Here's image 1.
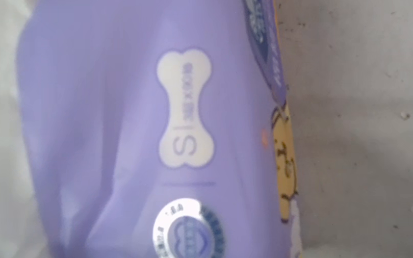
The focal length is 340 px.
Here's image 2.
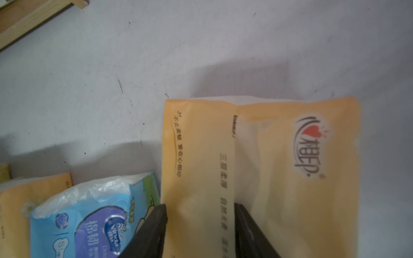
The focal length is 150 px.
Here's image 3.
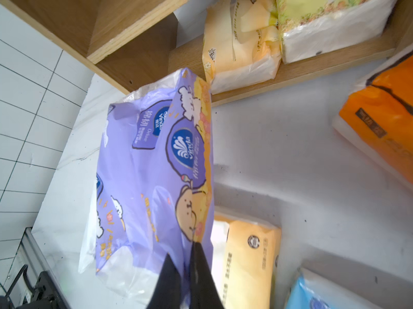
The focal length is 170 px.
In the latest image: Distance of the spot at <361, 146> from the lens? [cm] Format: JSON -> {"estimate_cm": 19.4}
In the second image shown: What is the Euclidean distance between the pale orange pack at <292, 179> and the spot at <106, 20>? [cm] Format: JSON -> {"estimate_cm": 20.8}
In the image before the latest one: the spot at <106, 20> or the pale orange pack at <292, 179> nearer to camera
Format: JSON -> {"estimate": "pale orange pack at <292, 179>"}
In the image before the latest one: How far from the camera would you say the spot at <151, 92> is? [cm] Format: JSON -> {"estimate_cm": 14.1}
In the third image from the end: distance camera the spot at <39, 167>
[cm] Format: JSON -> {"estimate_cm": 7.2}
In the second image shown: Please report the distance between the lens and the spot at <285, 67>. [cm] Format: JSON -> {"estimate_cm": 12.0}
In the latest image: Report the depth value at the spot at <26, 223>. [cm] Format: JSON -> {"estimate_cm": 50.3}
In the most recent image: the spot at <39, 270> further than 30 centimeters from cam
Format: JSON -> {"estimate": true}
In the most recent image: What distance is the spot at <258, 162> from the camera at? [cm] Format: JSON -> {"estimate_cm": 24.8}
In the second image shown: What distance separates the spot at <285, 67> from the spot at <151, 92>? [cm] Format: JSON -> {"estimate_cm": 11.6}
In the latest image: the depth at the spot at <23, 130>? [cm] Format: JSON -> {"estimate_cm": 46.3}
